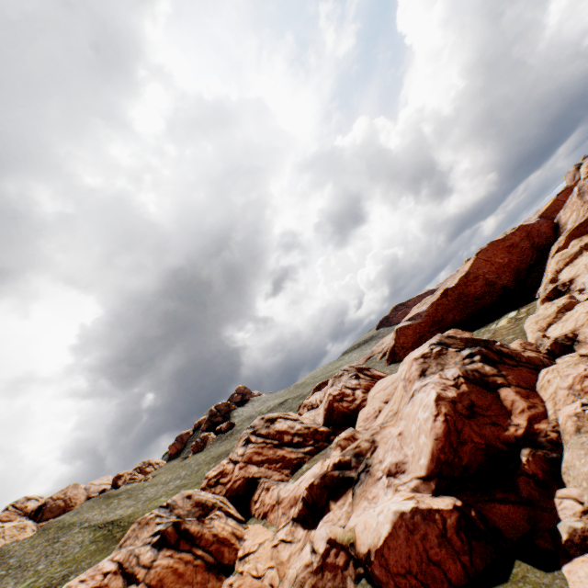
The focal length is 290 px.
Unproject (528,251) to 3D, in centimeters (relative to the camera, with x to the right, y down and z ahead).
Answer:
(4394, -800, 5503)

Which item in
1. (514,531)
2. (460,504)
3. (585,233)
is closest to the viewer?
(514,531)

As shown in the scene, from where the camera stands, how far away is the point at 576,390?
14.9m

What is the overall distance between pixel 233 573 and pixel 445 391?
20.3 meters

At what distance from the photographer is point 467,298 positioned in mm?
52906

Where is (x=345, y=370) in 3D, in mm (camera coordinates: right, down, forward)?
(8618, 12737, 48812)

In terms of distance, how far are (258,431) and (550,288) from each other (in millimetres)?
38630

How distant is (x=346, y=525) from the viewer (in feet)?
59.3

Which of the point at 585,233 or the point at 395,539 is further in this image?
the point at 585,233

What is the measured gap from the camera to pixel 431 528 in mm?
13281

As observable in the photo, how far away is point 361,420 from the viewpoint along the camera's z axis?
112ft

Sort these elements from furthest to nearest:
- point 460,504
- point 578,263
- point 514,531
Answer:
point 578,263 > point 460,504 > point 514,531

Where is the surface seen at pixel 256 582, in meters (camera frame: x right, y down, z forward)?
(-2.30, 17.77, 18.14)

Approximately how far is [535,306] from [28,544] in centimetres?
9058

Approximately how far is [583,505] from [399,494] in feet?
25.2

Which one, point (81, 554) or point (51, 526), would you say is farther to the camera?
point (51, 526)

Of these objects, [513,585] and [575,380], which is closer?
[513,585]

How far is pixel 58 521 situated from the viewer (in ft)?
191

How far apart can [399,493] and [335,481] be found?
7354 millimetres

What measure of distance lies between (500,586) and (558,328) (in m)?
22.4

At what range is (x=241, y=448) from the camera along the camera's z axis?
37000 millimetres

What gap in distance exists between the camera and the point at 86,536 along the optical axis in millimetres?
46062

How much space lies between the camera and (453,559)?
484 inches
